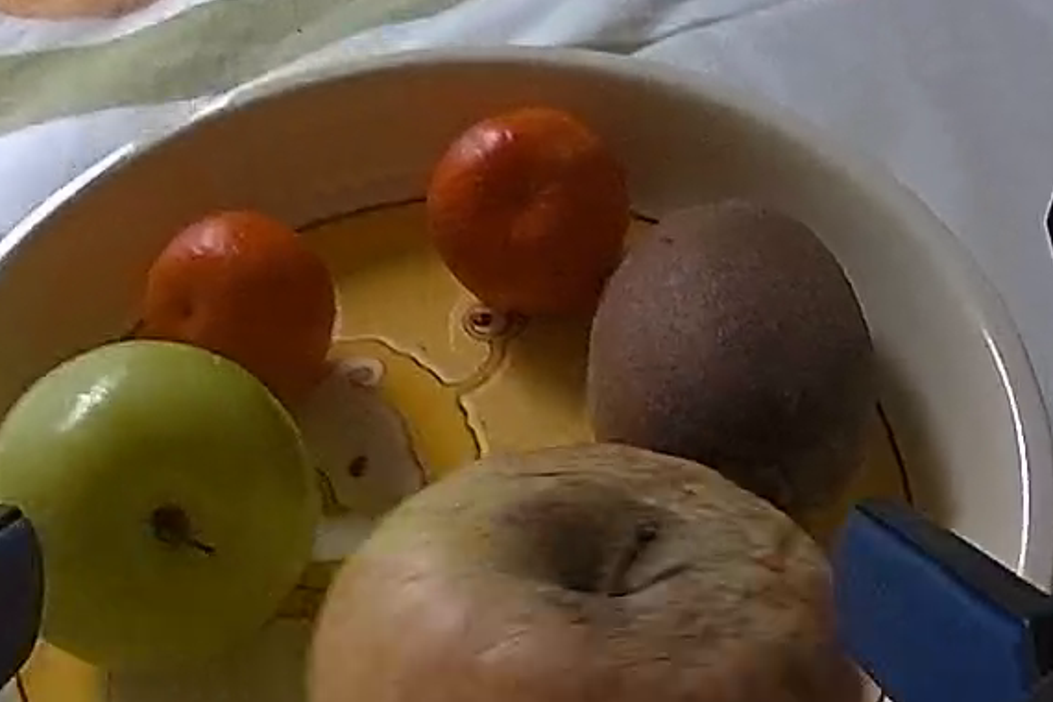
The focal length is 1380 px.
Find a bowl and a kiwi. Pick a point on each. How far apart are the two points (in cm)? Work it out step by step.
Bowl: at (998, 390), depth ≈ 21.7 cm
Kiwi: at (730, 344), depth ≈ 22.4 cm
Difference in the image plane ≈ 4.7 cm
Depth difference = 22.4 - 21.7 = 0.7 cm
Total distance = sqrt(difference in the image plane^2 + depth difference^2) = sqrt(4.7^2 + 0.7^2) = 4.8 cm
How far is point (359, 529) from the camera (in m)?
0.244
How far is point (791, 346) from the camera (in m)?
0.223
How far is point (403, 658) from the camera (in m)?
0.160
